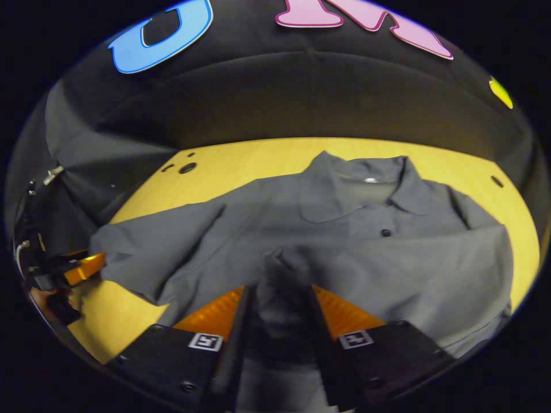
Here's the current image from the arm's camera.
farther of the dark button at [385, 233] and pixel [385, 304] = dark button at [385, 233]
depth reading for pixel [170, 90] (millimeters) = 278
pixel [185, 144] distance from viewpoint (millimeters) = 485
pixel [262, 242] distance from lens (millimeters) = 218
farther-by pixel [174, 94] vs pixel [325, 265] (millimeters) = 114
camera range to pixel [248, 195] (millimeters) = 282
